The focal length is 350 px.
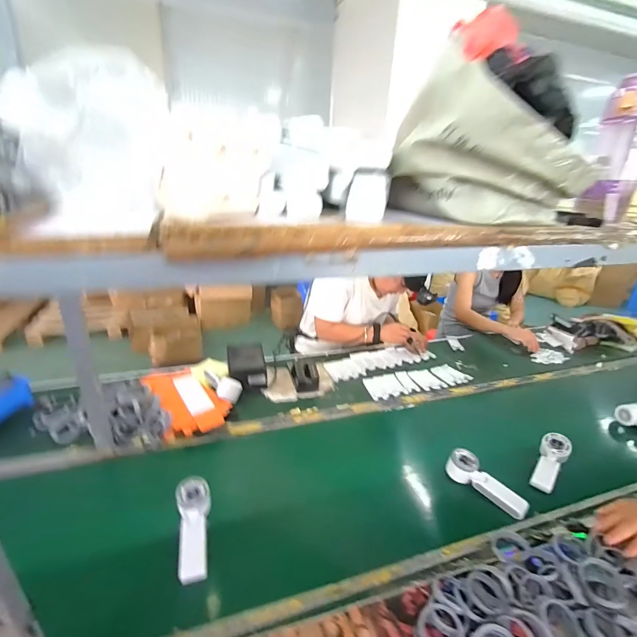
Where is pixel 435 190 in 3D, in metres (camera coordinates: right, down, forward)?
(0.139, -0.151, 0.414)

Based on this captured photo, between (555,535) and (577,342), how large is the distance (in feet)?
3.084

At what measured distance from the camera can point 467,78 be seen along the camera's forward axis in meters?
0.348

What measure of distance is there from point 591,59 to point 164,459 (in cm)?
222.4

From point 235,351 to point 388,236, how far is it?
78.5 centimetres

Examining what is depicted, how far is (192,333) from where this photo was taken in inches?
103.19

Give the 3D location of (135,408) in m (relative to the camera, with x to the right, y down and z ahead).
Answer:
(-0.451, 0.223, 0.863)

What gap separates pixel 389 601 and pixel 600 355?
1213 mm

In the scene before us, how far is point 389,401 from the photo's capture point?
1022 millimetres

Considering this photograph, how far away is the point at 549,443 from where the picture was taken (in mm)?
834

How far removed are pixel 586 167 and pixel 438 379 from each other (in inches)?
32.83

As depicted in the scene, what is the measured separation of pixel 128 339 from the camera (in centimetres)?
257.0

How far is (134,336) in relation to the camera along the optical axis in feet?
8.354

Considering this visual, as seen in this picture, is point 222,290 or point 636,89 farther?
point 222,290

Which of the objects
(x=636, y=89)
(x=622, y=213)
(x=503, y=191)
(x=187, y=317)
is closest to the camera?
(x=503, y=191)

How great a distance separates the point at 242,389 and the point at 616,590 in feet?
2.771

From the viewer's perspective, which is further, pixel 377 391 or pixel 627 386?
pixel 627 386

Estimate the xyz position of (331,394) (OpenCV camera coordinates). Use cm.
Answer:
(3.8, 22.5, 102.9)

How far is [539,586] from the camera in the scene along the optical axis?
1.852 feet

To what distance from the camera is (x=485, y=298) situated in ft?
5.430

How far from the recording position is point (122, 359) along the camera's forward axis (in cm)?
249.0

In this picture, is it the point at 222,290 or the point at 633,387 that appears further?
the point at 222,290

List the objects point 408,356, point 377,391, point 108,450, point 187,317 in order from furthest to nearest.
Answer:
point 187,317 > point 408,356 > point 377,391 > point 108,450
